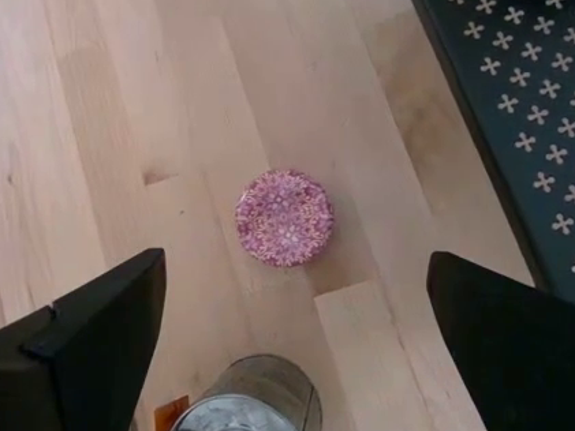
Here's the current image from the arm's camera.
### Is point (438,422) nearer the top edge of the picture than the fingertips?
No.

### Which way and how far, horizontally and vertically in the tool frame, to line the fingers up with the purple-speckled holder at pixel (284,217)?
Move 0.4 cm to the right and 5.4 cm down.

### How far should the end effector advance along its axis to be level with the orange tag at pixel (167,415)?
Around 8.5 cm forward.

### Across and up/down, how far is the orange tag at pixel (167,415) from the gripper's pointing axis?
In the gripper's own frame, pointing the fingers straight at the orange tag at pixel (167,415) calls for a shift of 6.1 cm to the left and 13.9 cm down.

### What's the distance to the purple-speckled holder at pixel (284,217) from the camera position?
27.6 cm from the camera.

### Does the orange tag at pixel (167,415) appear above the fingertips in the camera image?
No.

